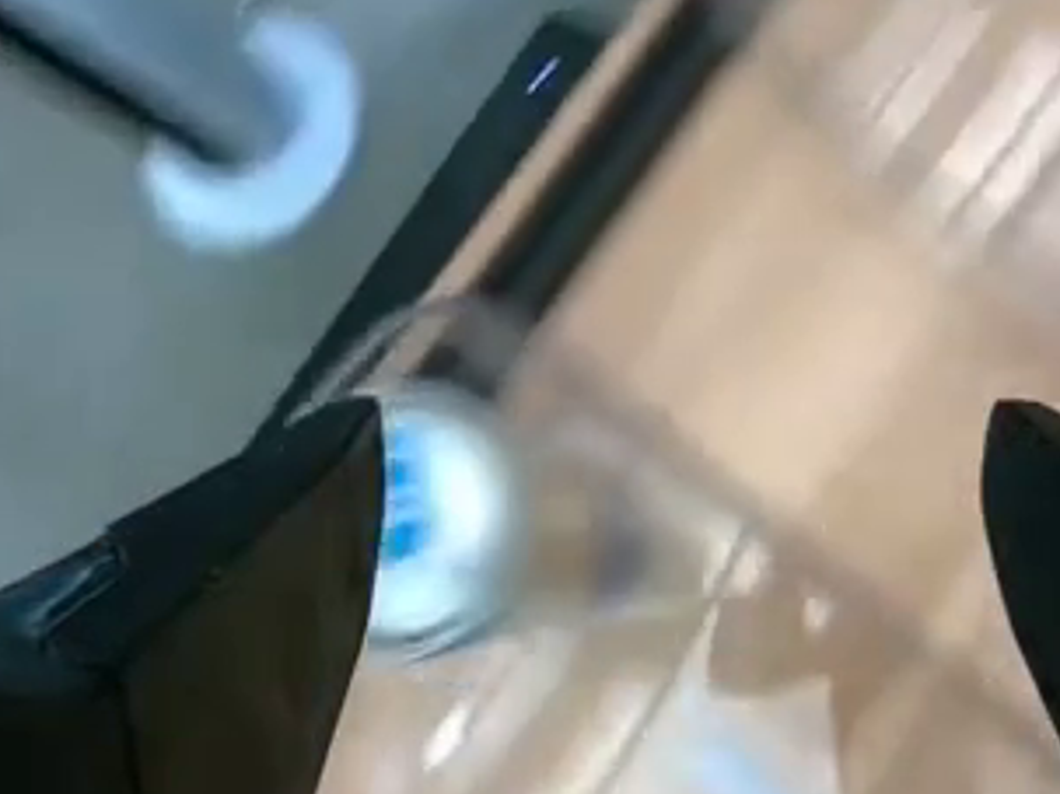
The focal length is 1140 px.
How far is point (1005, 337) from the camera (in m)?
0.321
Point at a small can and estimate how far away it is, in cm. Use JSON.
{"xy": [435, 526], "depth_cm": 34.1}
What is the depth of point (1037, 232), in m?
0.325
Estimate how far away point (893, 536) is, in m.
0.317
